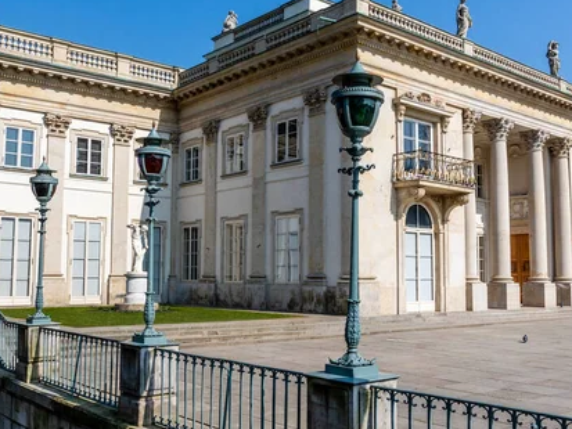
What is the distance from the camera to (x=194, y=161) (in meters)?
26.7

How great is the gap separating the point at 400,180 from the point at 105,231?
38.1ft

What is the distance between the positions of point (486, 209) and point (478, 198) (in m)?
0.59

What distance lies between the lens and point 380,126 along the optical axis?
20.4m

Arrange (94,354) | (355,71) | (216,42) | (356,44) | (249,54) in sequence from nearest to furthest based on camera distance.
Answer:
(355,71), (94,354), (356,44), (249,54), (216,42)

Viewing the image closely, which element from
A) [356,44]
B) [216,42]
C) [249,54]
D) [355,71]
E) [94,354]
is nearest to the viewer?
[355,71]

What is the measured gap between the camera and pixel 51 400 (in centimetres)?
841

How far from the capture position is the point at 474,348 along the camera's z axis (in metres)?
14.2

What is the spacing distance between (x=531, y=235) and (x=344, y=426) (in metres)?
24.1

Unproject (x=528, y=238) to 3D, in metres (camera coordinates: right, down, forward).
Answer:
(10.83, 1.08, 29.51)

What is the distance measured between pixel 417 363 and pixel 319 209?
380 inches

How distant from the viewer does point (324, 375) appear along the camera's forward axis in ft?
16.5

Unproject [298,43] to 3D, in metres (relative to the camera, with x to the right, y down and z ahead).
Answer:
(0.40, -5.58, 21.10)

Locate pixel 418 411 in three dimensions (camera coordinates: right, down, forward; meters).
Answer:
(1.60, 2.39, 7.90)

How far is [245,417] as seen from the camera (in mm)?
7436

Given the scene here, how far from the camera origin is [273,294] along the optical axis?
872 inches

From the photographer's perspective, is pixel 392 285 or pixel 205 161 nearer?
pixel 392 285

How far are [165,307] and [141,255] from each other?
198cm

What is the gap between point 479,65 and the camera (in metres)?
23.5

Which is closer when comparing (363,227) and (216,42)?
(363,227)

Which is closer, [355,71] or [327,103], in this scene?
[355,71]

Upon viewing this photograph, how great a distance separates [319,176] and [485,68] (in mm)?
7945

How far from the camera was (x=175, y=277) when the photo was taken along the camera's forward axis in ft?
87.4
